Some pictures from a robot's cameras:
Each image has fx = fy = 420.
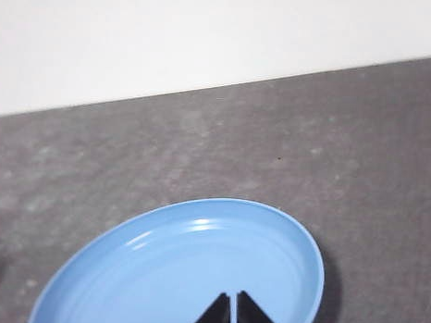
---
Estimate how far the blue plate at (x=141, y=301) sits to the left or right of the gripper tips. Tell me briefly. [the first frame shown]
Approximately 6.7 centimeters to the left.
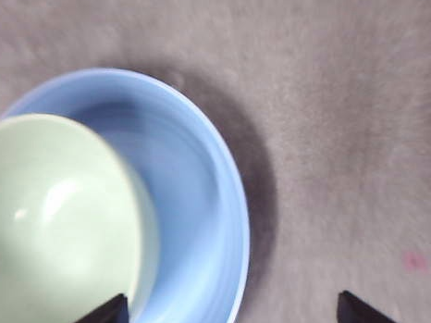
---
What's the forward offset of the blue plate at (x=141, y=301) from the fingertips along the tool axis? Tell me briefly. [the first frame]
Something like 15.6 centimeters.
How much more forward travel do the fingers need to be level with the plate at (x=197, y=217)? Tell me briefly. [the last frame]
11.7 centimeters from the fingertips.
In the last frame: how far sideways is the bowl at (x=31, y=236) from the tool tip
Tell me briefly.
Estimate: 13.1 centimeters to the left.
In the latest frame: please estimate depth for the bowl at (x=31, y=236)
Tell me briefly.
27.3 centimeters.
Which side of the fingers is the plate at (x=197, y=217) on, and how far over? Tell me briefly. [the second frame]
2.0 centimeters to the left or so.
